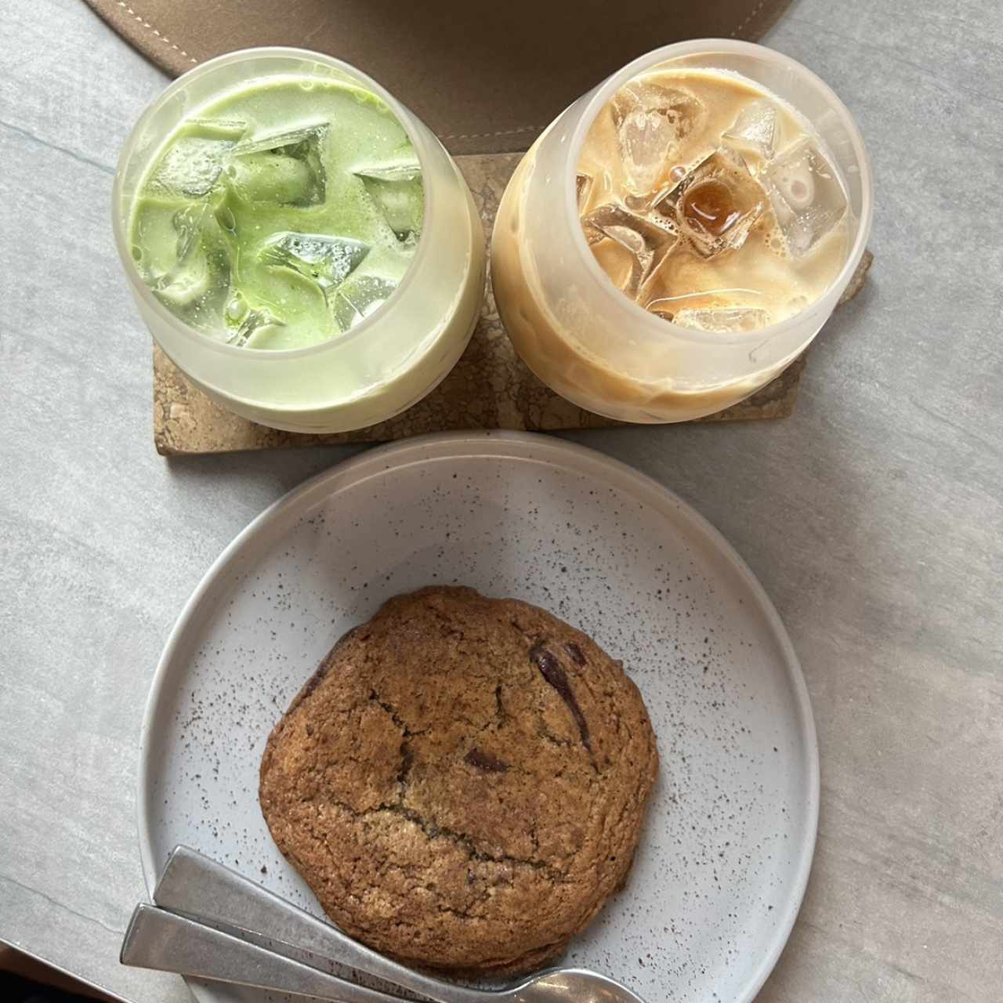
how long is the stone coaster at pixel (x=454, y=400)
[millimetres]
Roughly 204 mm at its longest.
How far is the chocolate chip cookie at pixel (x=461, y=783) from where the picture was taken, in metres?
0.393 m or so.
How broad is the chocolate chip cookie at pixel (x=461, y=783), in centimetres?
About 10.7 cm, judging by the image.
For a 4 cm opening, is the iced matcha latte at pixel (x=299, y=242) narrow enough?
No
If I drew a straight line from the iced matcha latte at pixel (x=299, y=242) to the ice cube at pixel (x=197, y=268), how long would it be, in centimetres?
My estimate is 2.4 cm.
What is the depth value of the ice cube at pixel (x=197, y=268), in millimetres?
It's 327 mm away.
